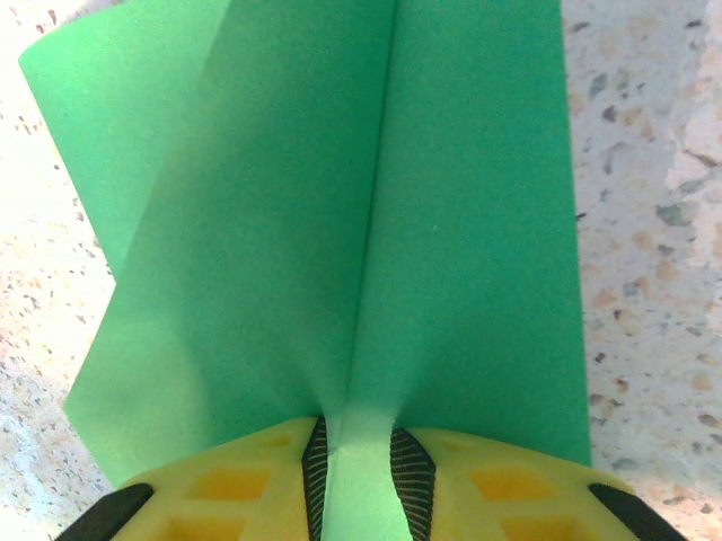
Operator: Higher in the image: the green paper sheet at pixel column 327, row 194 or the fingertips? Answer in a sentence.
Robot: The green paper sheet at pixel column 327, row 194 is higher in the image.
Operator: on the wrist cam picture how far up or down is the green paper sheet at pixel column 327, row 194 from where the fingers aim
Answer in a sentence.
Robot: I'd say 2.0 in up.
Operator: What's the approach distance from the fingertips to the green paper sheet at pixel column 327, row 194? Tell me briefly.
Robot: About 0.2 in, forward only.
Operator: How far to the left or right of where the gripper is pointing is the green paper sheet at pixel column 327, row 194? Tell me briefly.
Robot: Estimate: 0.3 in left.
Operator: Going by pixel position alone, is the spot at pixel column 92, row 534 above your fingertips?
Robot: No.
